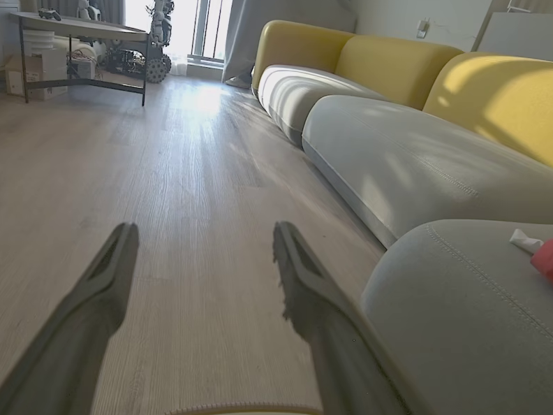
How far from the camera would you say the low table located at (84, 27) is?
about 1.71 m
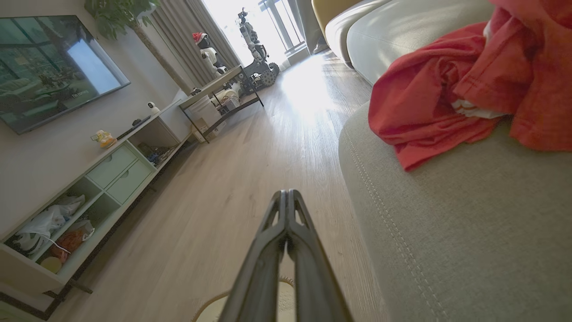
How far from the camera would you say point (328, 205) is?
about 0.78 m
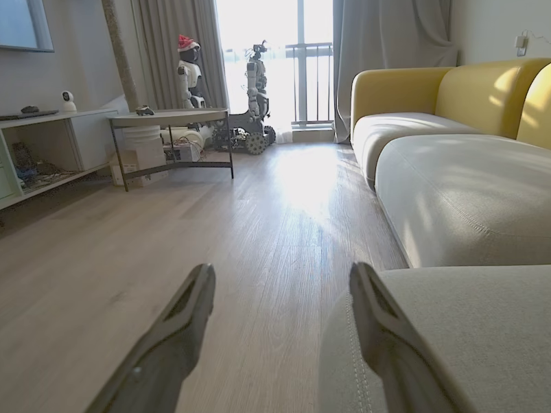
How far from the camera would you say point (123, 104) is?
about 2.96 m
